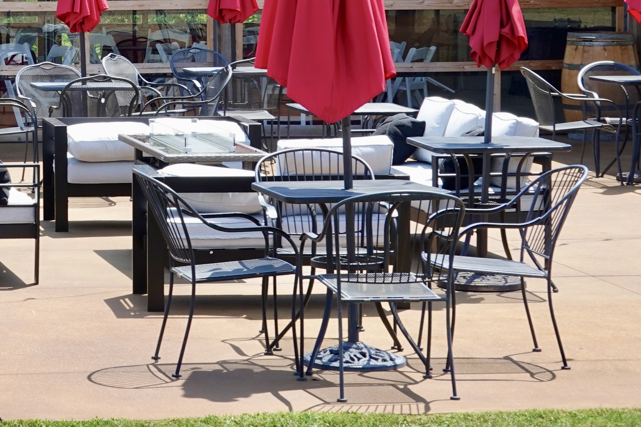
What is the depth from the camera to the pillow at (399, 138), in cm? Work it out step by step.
Edge pixels: (400, 114), (400, 164)
Physical span across the view ≈ 31.3 cm
Apparent span = 164 - 114 = 50 px
Focal length ≈ 2360 px
Distance = focal length * physical span / apparent span = 2360 * 31.3 / 50 = 1477.4 cm
